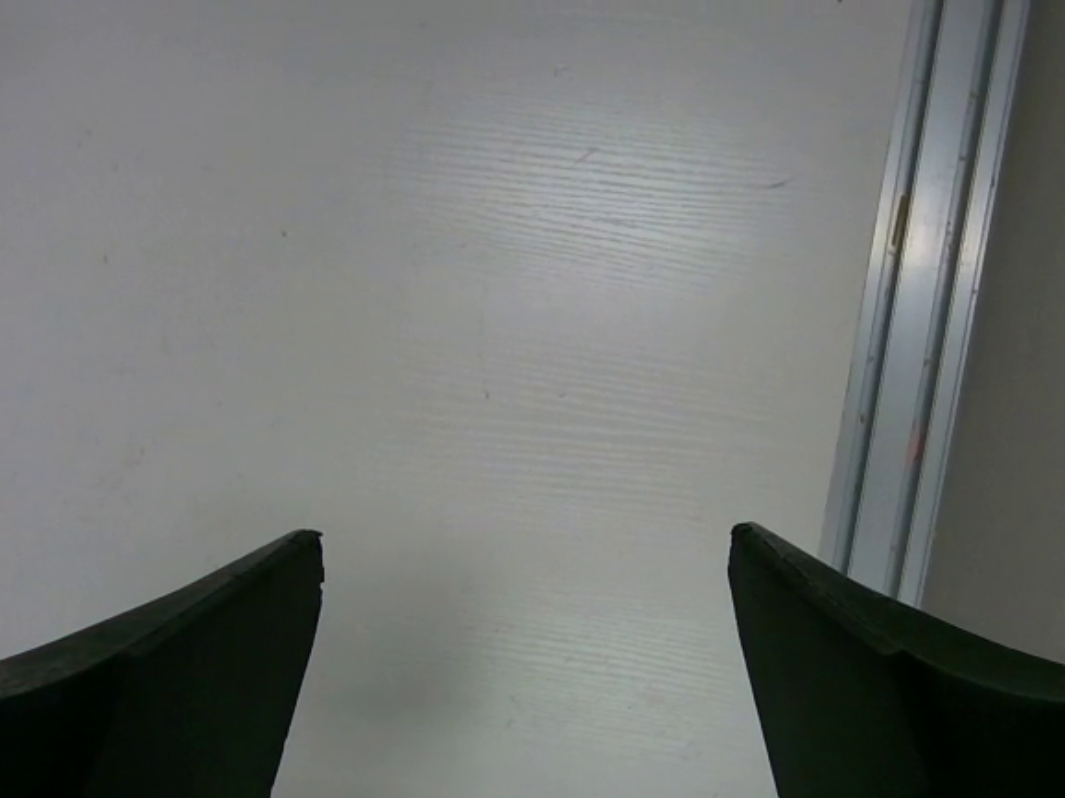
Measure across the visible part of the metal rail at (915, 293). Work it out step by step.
Real span ≈ 5.8 cm
Edge pixels: (867, 285), (976, 304)
Apparent span = √((976 − 867)² + (304 − 285)²) = 111 px
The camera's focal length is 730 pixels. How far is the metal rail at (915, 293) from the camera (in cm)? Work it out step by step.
Depth = focal length × real span ÷ apparent span = 730 × 5.8 ÷ 111 = 38.1 cm
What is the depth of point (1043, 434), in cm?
32.9
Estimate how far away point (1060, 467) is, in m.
0.319
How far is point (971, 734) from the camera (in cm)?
6.3
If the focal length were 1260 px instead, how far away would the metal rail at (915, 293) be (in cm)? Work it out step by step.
Depth = focal length × real span ÷ apparent span = 1260 × 5.8 ÷ 111 = 65.8 cm
